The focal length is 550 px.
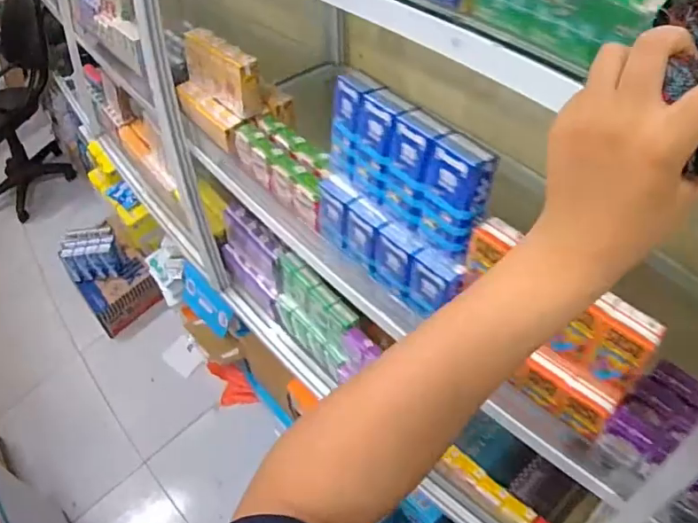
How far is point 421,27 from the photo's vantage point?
35.2cm

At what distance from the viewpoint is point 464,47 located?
334 mm

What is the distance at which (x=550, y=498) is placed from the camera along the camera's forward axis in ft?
2.910

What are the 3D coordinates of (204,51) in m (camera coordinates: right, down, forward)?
(-0.243, -0.320, 0.793)

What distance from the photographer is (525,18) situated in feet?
0.960

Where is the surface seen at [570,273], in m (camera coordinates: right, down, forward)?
(0.097, 0.005, 0.225)

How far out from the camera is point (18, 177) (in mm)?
2311

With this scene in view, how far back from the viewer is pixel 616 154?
20.2cm

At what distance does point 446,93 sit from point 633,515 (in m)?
0.683

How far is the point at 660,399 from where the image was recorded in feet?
1.417

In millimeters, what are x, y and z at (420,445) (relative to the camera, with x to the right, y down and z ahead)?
(33, 92, 261)

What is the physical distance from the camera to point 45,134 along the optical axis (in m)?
2.355

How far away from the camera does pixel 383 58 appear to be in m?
0.933
